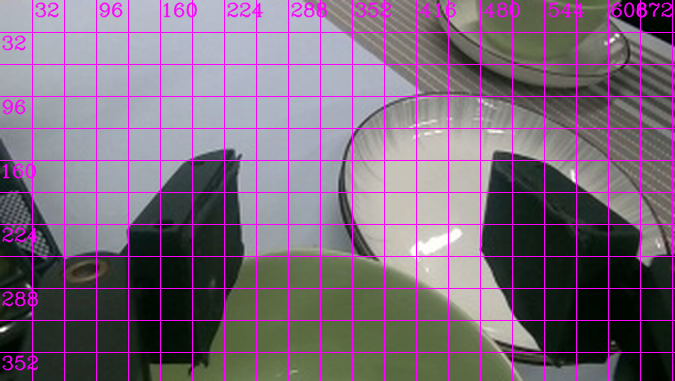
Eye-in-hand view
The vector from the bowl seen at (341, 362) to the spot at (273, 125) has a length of 0.190 m.
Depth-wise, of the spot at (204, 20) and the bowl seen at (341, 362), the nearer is the bowl seen at (341, 362).
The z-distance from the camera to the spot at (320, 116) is 0.341 m.
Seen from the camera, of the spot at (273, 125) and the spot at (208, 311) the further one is the spot at (273, 125).
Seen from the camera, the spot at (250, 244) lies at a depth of 0.258 m.
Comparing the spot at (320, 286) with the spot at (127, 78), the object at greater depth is the spot at (127, 78).
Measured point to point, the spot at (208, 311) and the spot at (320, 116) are 0.267 m apart.
